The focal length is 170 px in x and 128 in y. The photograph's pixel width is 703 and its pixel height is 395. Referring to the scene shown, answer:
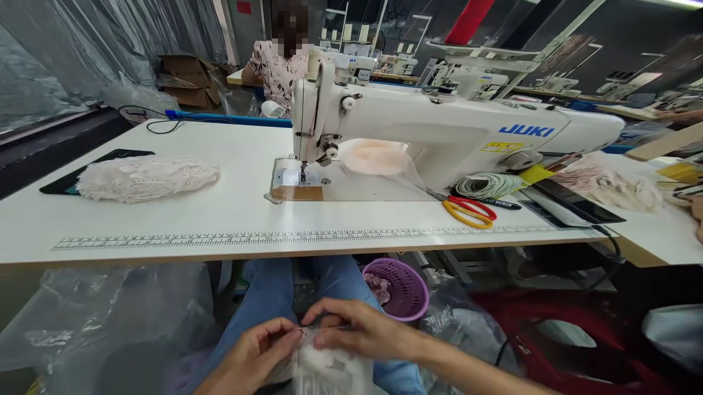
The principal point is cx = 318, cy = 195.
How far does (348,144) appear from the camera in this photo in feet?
1.47

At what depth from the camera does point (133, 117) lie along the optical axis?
150.1 cm

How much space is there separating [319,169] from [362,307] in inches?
13.15

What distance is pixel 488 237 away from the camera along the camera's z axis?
12.52 inches

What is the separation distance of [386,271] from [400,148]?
83.9 cm

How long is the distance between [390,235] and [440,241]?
0.09 meters

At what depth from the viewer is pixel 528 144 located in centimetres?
28.7

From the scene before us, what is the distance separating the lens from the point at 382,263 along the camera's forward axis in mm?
873

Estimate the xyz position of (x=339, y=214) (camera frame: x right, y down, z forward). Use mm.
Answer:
(38, 46, 309)

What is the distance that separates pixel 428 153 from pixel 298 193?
0.937 ft

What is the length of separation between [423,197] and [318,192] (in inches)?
9.11

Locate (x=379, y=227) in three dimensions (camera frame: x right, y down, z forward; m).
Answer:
(0.107, 0.074, 0.299)

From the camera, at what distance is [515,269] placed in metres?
1.04

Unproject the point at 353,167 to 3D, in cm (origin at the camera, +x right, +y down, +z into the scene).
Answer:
(8.5, -9.0, 41.6)

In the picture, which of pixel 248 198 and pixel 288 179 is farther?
pixel 288 179

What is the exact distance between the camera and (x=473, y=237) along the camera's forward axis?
1.024 ft

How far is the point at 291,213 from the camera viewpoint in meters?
0.30

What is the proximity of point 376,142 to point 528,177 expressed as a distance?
0.32 metres

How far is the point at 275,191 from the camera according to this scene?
1.109 feet
